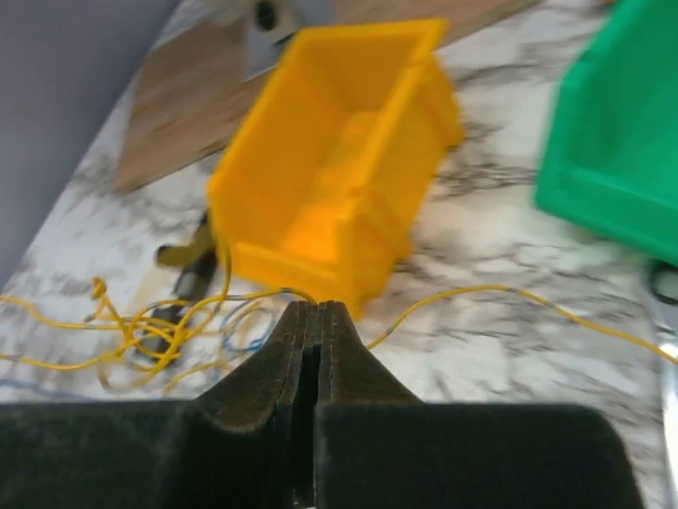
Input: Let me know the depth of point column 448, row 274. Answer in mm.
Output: Looks like 303 mm.
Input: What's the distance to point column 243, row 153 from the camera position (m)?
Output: Maybe 0.335 m.
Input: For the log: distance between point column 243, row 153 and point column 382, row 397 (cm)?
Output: About 28.1 cm.
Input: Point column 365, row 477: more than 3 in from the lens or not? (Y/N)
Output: N
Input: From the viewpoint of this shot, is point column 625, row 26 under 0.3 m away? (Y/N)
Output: Y
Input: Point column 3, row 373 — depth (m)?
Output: 0.484 m from the camera.
